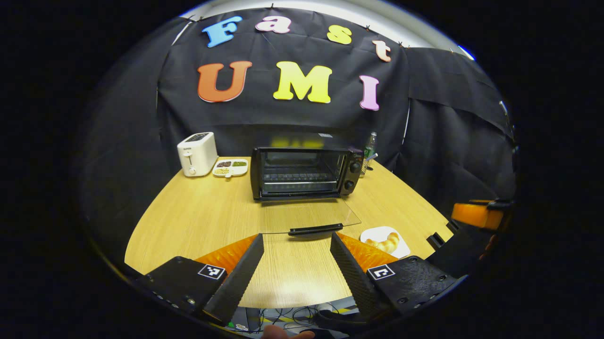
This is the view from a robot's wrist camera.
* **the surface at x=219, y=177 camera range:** 52.5 cm.
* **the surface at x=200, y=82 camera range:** 52.1 cm.
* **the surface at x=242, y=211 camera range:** 39.2 cm.
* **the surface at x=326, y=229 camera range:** 33.4 cm.
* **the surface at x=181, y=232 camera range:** 26.4 cm.
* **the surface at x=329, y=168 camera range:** 52.2 cm.
